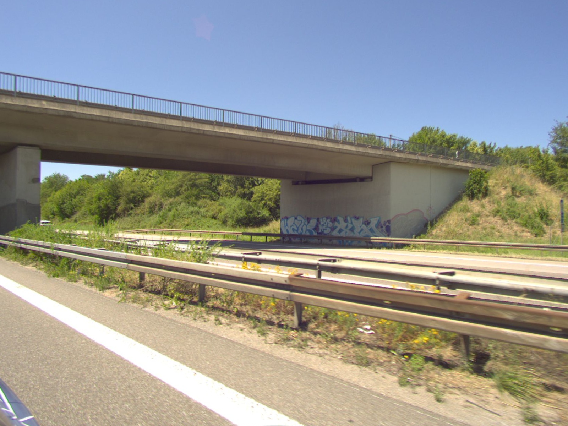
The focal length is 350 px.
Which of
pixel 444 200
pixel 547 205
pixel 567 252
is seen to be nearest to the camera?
pixel 567 252

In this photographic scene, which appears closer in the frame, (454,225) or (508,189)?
(454,225)

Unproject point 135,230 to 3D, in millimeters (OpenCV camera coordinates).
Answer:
(-22617, 2605, 53424)

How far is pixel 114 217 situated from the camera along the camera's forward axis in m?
61.6

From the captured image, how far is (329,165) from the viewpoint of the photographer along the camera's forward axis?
85.9ft

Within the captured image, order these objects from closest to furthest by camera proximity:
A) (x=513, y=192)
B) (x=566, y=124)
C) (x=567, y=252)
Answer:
(x=567, y=252) → (x=513, y=192) → (x=566, y=124)

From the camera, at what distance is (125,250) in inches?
454

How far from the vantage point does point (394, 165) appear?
27334 mm

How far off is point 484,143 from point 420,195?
37582 millimetres

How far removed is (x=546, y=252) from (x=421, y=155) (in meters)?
11.1

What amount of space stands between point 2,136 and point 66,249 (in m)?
12.1

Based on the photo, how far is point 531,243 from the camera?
2227 centimetres

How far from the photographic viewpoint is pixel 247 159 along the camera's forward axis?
23.0 metres

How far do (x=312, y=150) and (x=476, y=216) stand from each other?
14046 mm

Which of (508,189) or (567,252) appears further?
(508,189)

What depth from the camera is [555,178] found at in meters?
31.0

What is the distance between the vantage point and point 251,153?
23164mm

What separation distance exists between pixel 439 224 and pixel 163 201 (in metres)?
41.0

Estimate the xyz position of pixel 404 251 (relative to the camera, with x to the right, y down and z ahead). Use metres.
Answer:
(7.68, 2.40, 22.66)

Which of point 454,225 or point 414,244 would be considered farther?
point 454,225

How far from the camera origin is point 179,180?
54951 millimetres

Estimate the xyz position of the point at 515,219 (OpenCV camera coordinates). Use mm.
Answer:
(16592, 453, 25595)

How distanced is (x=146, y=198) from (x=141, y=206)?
2.35 meters
